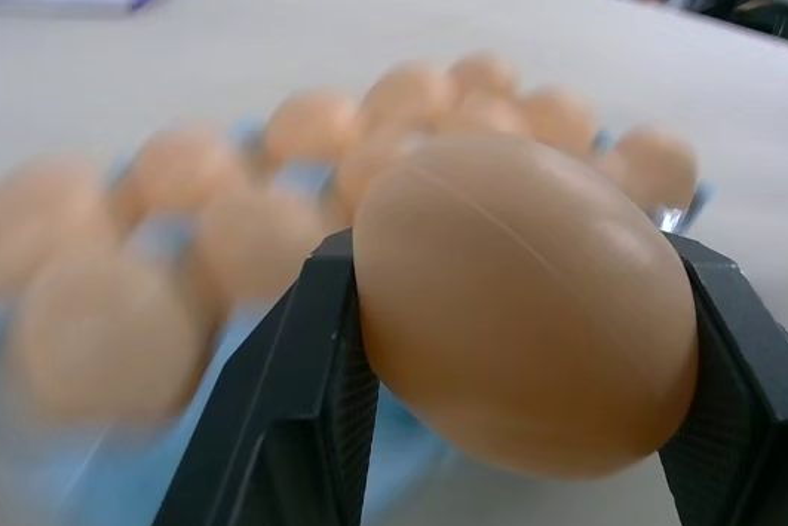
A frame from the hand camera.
width (the egg at (529, 306)) = 48 mm
the egg at (529, 306) depth from viewpoint = 68 mm
